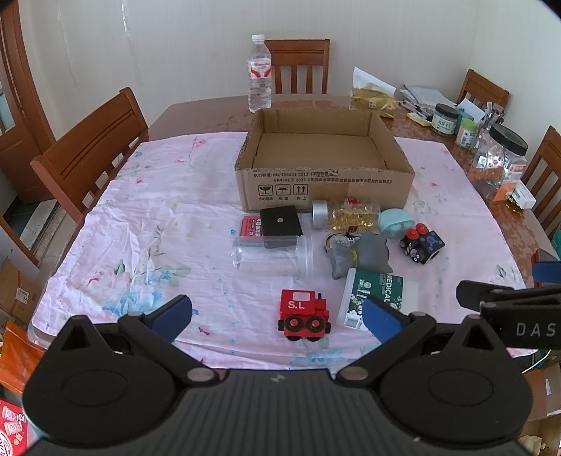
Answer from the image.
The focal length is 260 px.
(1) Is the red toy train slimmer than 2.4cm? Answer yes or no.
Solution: no
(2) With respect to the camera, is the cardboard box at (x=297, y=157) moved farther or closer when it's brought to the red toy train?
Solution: closer
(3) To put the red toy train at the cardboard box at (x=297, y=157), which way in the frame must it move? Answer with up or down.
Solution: up
